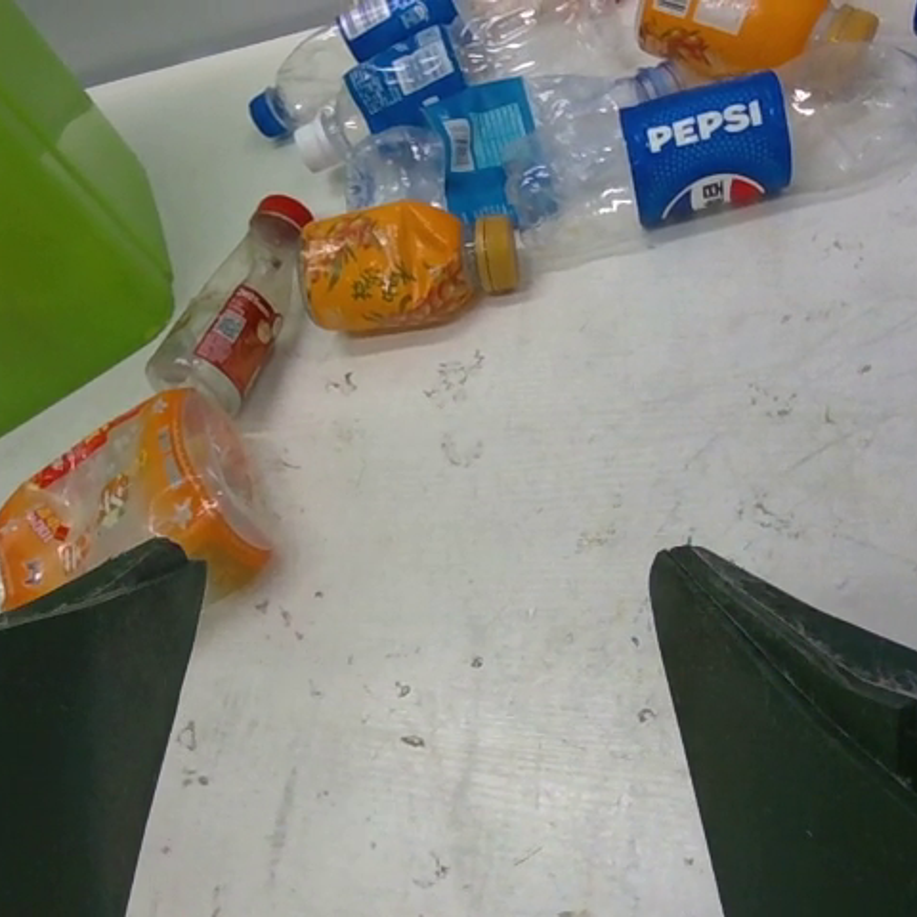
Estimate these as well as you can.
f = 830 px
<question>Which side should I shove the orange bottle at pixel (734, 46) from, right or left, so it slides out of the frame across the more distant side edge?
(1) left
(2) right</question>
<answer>2</answer>
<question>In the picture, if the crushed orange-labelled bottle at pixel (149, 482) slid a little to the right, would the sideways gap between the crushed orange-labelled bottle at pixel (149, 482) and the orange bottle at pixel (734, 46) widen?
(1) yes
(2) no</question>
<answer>2</answer>
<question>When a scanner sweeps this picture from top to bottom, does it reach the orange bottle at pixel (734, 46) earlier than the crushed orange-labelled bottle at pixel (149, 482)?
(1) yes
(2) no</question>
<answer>1</answer>
